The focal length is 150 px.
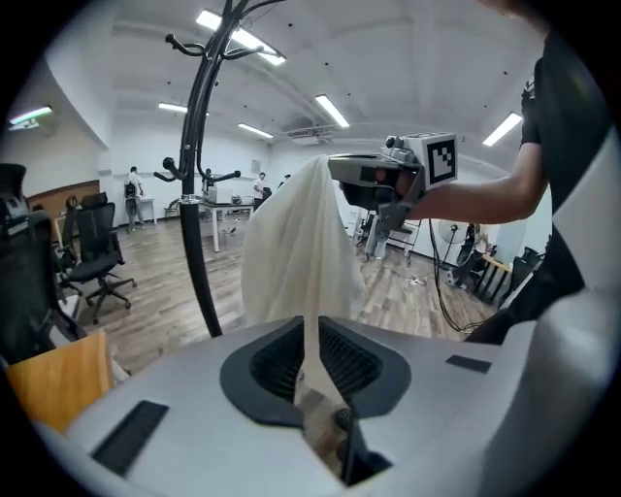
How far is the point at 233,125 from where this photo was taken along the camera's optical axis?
3.581m

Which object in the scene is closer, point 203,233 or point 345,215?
point 203,233

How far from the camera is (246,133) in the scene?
4185mm

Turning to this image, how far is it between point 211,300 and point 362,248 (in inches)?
133.63

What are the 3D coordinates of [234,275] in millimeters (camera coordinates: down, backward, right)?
(322, -1656, -933)

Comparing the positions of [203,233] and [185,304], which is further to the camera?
[203,233]

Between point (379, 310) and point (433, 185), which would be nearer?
point (433, 185)

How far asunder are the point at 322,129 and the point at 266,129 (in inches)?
83.52

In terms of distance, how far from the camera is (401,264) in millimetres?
2745

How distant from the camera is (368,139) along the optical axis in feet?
10.194

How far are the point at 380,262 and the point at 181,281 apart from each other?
3.153 metres

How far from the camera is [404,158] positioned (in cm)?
14.7

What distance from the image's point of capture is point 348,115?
3.084 meters

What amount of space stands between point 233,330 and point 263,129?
5895 mm

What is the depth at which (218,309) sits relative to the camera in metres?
1.128

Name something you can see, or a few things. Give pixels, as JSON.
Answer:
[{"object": "garment", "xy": [296, 247]}]

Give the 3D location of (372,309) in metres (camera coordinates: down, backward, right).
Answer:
(0.647, -1.434, 0.660)

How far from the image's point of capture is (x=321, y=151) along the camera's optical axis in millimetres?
4351
